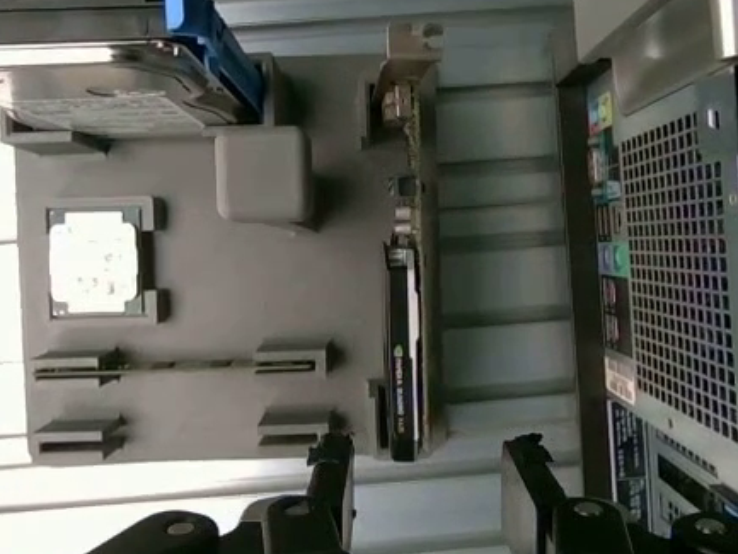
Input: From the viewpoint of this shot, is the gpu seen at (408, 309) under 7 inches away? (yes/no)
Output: no
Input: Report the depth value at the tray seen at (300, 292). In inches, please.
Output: 13.8 inches
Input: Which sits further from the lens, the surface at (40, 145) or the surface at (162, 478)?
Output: the surface at (162, 478)
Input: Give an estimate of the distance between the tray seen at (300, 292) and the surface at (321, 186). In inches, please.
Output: 2.2 inches
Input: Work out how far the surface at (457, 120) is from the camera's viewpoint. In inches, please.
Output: 13.8 inches
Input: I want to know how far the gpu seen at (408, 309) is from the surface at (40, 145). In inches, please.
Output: 7.5 inches
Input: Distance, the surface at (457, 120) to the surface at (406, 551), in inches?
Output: 9.1 inches
